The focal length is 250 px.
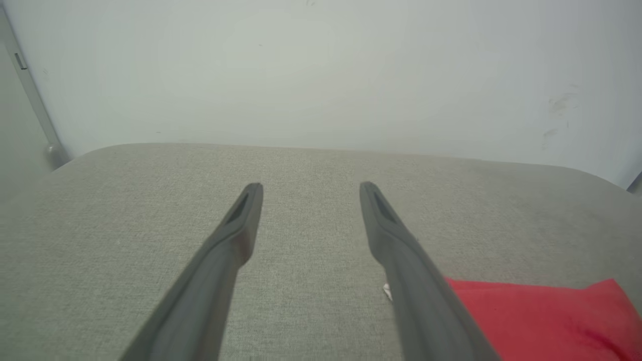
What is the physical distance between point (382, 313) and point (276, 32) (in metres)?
0.568

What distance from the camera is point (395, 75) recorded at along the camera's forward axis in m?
0.610

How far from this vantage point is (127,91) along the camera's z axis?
0.581 meters

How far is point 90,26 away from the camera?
1.654ft

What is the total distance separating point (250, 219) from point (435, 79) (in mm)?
672

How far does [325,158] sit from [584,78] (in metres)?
0.798

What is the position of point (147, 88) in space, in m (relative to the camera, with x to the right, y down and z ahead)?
(-0.421, -0.201, 0.582)

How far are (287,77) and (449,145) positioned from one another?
0.501 m

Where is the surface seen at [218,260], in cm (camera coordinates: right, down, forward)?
(-2.9, 2.5, 6.9)

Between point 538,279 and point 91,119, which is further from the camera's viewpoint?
point 91,119

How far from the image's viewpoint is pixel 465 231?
296mm

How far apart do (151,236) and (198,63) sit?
0.462 metres

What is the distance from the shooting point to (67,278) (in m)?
0.201

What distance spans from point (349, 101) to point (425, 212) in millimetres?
398

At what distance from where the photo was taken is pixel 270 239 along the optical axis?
258mm

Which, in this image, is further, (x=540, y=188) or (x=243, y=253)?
(x=540, y=188)

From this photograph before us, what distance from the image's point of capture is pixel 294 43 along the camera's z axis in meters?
0.556

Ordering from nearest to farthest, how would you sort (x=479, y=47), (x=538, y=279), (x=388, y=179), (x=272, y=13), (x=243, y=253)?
(x=243, y=253) → (x=538, y=279) → (x=388, y=179) → (x=272, y=13) → (x=479, y=47)

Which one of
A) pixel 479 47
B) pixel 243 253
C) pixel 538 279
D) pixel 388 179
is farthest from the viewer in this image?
pixel 479 47

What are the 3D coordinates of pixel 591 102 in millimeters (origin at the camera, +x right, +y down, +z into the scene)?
(802, -208, 690)

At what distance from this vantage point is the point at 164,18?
511mm

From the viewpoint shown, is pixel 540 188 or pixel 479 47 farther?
pixel 479 47

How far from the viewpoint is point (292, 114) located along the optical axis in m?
0.641
